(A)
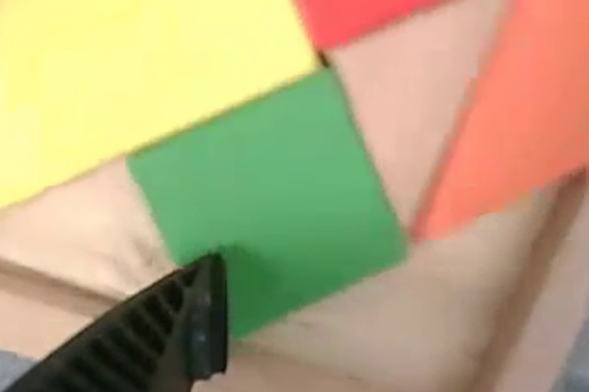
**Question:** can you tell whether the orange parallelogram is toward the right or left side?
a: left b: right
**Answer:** b

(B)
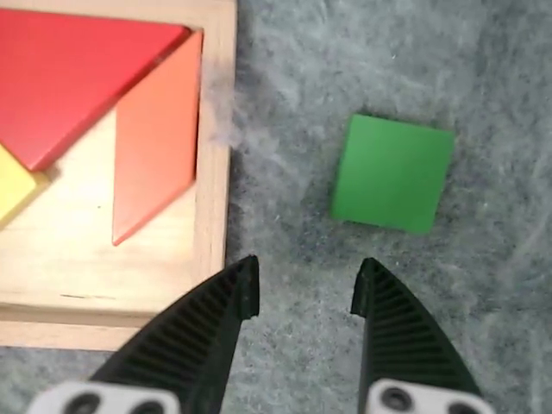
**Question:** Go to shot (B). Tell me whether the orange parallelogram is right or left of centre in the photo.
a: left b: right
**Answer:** a

